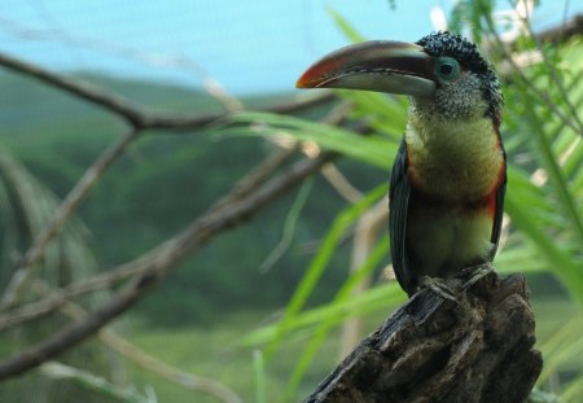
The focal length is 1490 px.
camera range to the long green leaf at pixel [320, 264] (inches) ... 55
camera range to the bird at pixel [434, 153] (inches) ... 43
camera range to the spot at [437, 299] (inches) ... 38
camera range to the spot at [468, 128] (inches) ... 43
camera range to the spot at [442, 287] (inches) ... 39
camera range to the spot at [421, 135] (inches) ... 43
